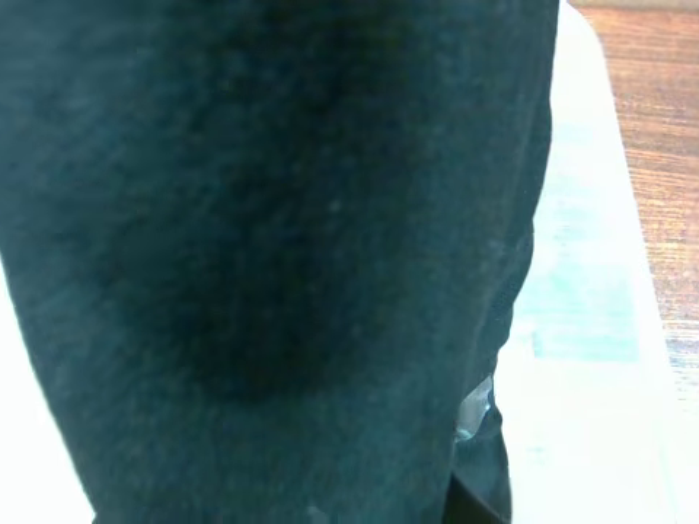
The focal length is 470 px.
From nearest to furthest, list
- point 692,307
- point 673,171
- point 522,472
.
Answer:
point 522,472
point 692,307
point 673,171

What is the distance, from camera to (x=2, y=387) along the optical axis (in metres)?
0.218

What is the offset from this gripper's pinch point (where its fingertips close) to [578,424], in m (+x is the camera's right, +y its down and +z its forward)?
(0.124, 0.048, 0.155)

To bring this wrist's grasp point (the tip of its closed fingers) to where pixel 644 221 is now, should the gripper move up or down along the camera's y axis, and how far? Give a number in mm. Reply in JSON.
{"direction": "up", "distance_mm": 58}

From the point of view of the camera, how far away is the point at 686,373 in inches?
10.44

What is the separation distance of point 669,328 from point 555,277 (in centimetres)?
6.6

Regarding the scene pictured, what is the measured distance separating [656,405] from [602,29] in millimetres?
244

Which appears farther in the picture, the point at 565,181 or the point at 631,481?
the point at 565,181

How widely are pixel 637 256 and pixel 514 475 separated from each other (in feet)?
0.470

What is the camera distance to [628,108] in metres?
0.315

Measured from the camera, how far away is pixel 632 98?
0.318 metres

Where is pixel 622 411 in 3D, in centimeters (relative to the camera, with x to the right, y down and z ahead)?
(14.0, 7.7, 25.4)

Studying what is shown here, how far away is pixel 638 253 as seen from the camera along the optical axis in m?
0.284

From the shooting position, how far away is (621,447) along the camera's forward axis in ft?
0.815

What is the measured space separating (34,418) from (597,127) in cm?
35.9

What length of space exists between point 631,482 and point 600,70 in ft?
0.814

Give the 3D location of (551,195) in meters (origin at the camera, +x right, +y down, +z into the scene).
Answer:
(0.118, -0.039, 0.289)

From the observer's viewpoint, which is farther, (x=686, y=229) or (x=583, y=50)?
(x=583, y=50)

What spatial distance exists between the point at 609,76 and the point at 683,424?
0.705 feet

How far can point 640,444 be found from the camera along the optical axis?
25.0 cm

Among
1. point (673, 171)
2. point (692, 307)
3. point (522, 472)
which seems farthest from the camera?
point (673, 171)

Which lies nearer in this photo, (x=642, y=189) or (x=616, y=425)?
(x=616, y=425)

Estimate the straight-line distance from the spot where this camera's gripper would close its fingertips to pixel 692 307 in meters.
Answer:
0.270

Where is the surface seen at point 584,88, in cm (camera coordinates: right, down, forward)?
(15.0, -11.2, 31.5)

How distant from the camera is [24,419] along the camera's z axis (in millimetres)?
215

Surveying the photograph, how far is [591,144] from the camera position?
30.3 cm
